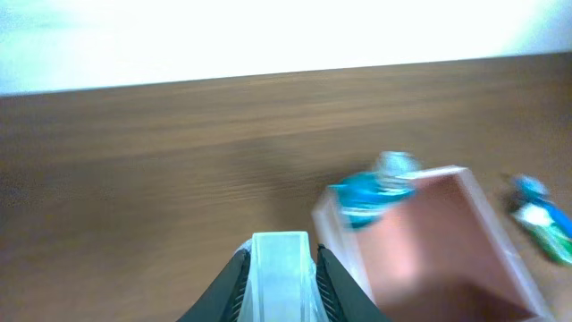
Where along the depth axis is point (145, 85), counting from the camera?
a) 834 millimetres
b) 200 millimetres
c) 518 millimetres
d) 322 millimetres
c
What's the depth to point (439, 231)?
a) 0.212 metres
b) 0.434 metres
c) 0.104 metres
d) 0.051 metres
b
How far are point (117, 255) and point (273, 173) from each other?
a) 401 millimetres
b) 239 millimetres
b
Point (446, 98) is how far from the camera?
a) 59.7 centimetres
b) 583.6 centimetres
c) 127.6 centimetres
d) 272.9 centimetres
a
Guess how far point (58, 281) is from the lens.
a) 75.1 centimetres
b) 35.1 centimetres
b
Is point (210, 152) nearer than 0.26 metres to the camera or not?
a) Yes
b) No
b
